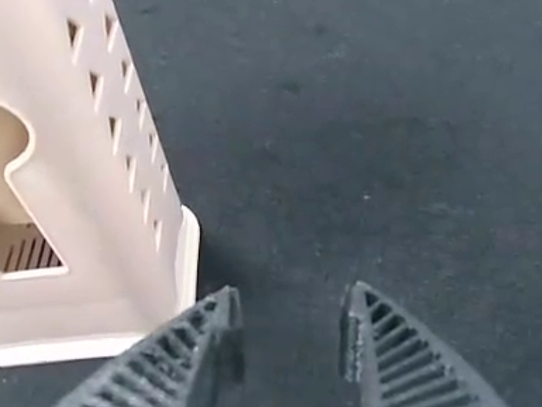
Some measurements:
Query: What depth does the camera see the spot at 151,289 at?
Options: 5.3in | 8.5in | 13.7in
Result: 8.5in
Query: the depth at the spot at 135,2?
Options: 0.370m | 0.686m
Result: 0.370m
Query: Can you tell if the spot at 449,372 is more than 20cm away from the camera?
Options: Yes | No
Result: No
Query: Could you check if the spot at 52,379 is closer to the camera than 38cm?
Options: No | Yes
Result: Yes
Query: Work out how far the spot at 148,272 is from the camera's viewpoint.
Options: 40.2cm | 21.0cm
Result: 21.0cm
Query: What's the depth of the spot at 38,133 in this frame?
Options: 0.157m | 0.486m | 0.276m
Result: 0.157m
